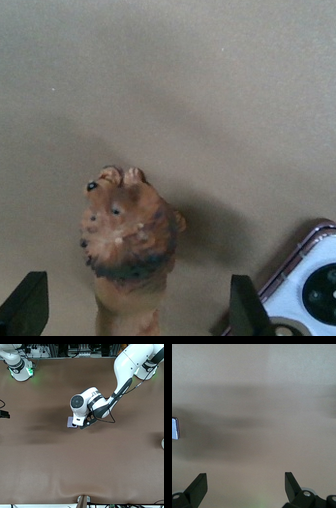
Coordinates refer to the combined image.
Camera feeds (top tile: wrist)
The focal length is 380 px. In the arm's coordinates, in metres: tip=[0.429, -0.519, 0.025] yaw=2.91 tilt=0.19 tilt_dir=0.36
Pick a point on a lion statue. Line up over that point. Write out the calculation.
Lion statue: at (128, 256)
Spot straight below the gripper: (139, 303)
Error right in the image ≈ 0.008 m (measured parallel to the ground, though from here the point appears left of the landing spot)
Error up in the image ≈ 0.044 m
Image right, in the arm's axes = (cos(yaw), sin(yaw)) = (cos(2.91), sin(2.91)) = (-0.973, 0.230)
Image up, in the arm's axes = (-sin(yaw), cos(yaw)) = (-0.230, -0.973)
Move = error right · image right + error up · image up = 0.008 · (-0.973, 0.230) + 0.044 · (-0.230, -0.973) = (-0.018, -0.041) m
Goal = tip + move = (0.429, -0.519) + (-0.018, -0.041) = (0.411, -0.560) m
Length of the move = √((-0.018)² + (-0.041)²) = 0.045 m
Lined up already (within 0.02 m)? 0.045 ≥ 0.02, so no
